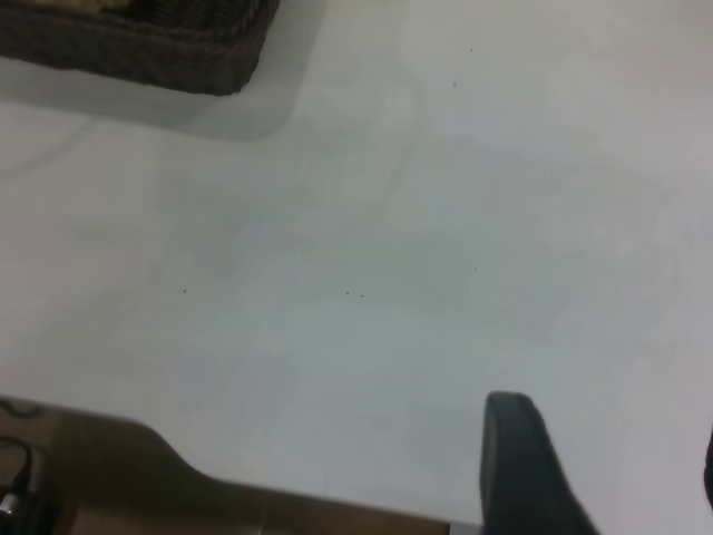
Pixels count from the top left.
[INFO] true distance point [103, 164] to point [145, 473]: 22.6 cm
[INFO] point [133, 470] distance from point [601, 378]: 29.8 cm
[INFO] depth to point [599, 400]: 43.1 cm
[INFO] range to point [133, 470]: 41.5 cm
